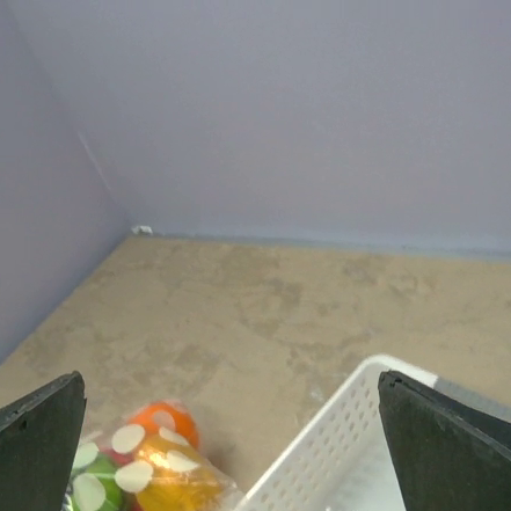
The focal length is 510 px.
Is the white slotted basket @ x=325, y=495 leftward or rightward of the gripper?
right
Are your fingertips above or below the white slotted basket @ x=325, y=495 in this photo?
above
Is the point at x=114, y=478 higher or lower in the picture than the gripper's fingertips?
lower
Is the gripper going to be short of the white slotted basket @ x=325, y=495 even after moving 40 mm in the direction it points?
yes
